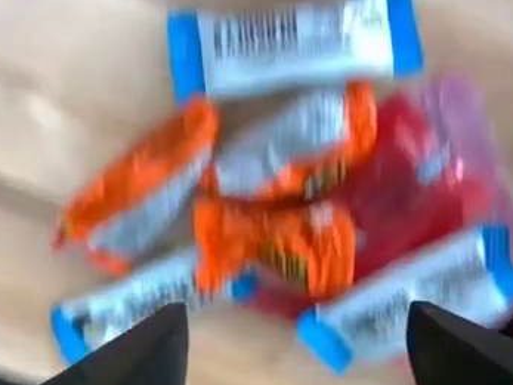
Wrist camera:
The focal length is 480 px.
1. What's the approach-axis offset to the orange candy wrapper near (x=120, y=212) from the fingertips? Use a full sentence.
In the pointing direction, the distance still to close between the jaws and the orange candy wrapper near (x=120, y=212) is 0.083 meters.
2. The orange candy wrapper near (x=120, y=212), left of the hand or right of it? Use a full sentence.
Relative to the gripper, the orange candy wrapper near (x=120, y=212) is on the left.
